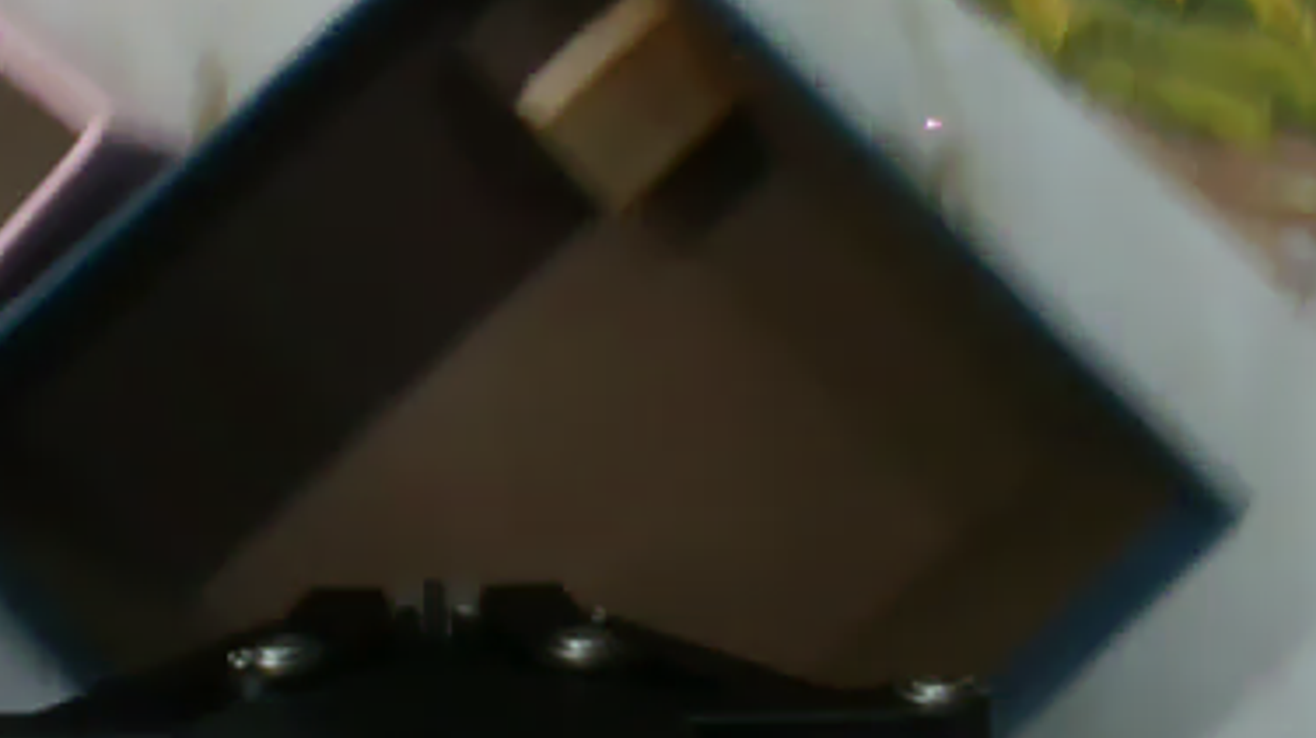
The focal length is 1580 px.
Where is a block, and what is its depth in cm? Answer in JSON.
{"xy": [628, 99], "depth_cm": 27.3}
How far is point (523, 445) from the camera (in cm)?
29.9
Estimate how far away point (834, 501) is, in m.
0.30
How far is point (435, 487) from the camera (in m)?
0.30
